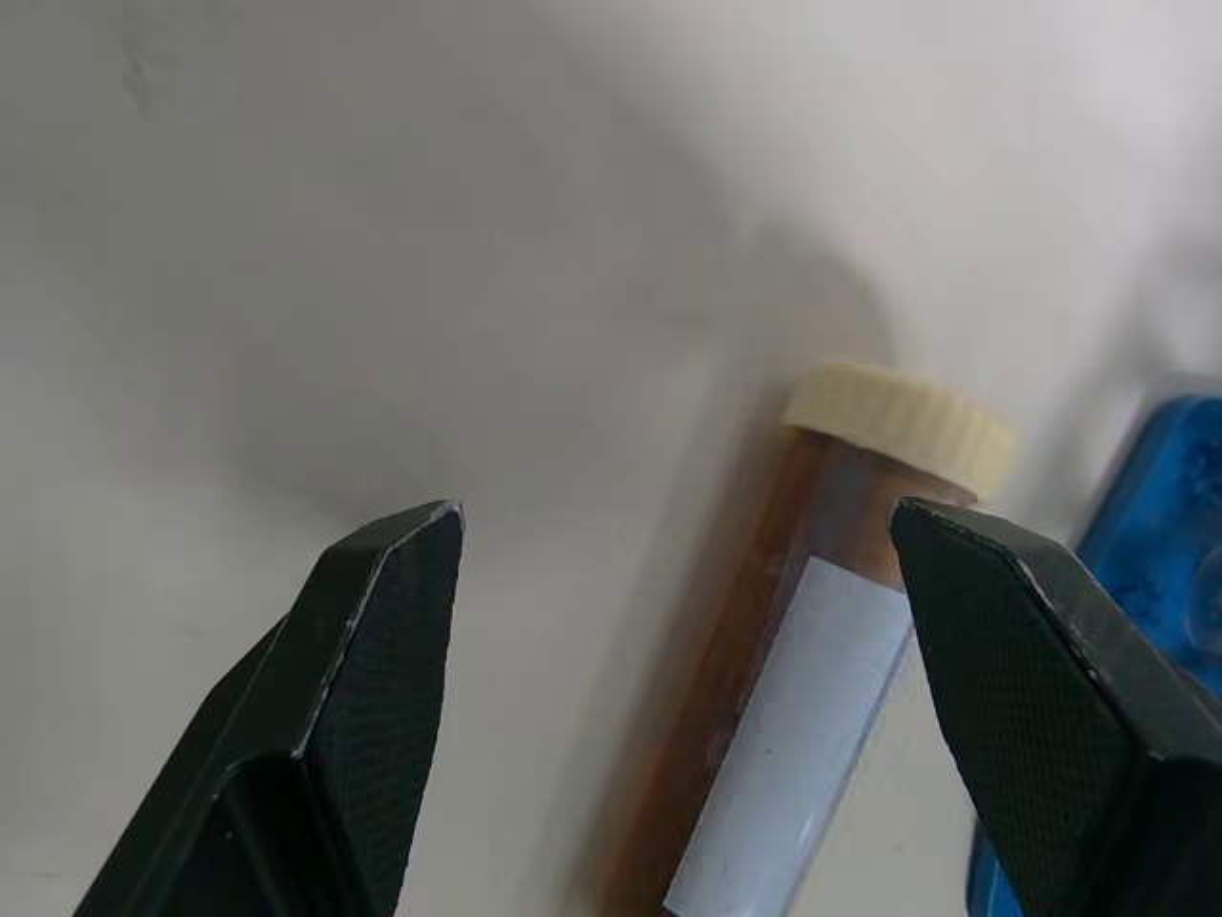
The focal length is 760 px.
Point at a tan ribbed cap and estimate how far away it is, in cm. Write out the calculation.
Location: (898, 415)
Endpoints: (802, 380), (1009, 464)
Apparent size = √((1009 − 802)² + (464 − 380)²) = 223 px
Real size ≈ 3.7 cm
Distance = focal length × real size / apparent size = 760 × 3.7 / 223 = 12.6 cm
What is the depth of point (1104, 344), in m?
0.17
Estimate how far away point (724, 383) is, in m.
0.13
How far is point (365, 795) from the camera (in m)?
0.07
